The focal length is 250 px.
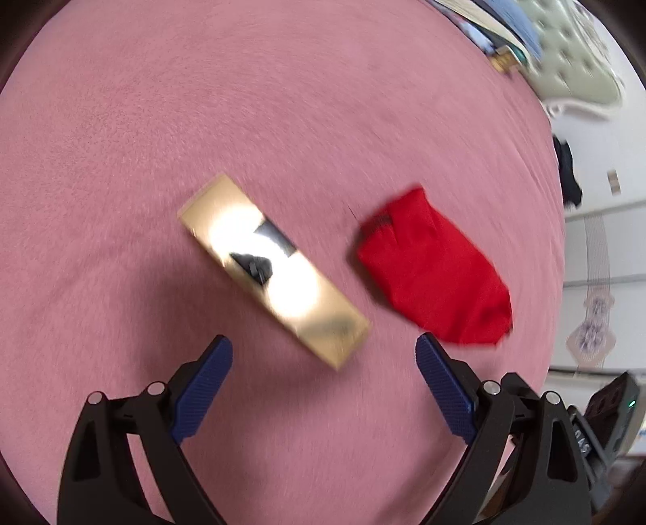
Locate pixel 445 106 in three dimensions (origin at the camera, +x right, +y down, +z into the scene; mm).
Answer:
(178, -240, 274)

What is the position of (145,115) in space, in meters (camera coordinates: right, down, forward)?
(-0.145, -0.126, 0.132)

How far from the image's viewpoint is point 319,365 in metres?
0.173

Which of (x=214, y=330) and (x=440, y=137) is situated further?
(x=440, y=137)

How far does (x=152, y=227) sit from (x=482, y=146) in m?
0.435

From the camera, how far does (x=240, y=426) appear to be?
0.146 meters

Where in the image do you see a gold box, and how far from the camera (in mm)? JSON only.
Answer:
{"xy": [273, 266], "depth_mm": 133}

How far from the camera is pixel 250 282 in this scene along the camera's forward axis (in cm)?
12.7

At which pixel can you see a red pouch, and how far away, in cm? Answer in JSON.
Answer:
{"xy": [436, 271], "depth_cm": 19.1}

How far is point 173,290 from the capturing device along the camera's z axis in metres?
0.140

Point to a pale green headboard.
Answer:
(573, 61)

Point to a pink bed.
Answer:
(121, 121)

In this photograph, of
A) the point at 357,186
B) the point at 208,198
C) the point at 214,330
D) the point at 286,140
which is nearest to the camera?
the point at 208,198

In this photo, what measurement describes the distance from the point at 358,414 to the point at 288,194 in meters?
0.184

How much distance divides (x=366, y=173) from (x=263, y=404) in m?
0.203

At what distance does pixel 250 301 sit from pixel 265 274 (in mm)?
38

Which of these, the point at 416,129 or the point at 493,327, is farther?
the point at 416,129

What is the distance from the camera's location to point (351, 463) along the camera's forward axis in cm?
17.4

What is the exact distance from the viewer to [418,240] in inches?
7.20

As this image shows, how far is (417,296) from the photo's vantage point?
192 millimetres

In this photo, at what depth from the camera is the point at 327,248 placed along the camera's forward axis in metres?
0.183
